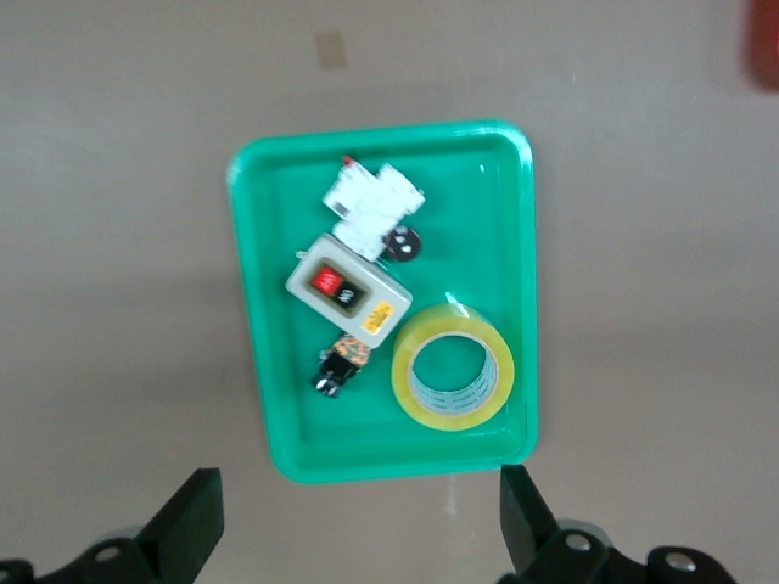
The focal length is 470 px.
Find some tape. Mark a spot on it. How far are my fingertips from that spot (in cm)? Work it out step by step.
Where the fingertips would meet: at (363, 475), depth ≈ 16.4 cm
Tape: at (464, 408), depth ≈ 44.3 cm
Ahead = object depth − fingertip depth = 44.3 − 16.4 = 27.9 cm
Right of the fingertips ≈ 7.7 cm
Down from the fingertips ≈ 4.2 cm
Straight-line distance = √(ahead² + right² + down²) = √(27.9² + 7.7² + 4.2²) = 29.2 cm
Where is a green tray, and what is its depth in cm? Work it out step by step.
Position in the image: (471, 167)
Edges: (376, 130), (404, 476)
Span in pixels = √((404 − 376)² + (476 − 130)²) = 347 px
True span ≈ 33.1 cm
Depth = focal length × true span ÷ span in pixels = 470 × 33.1 ÷ 347 = 44.8 cm
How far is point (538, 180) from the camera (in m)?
0.43
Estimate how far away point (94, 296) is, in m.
0.45
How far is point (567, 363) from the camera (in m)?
0.48
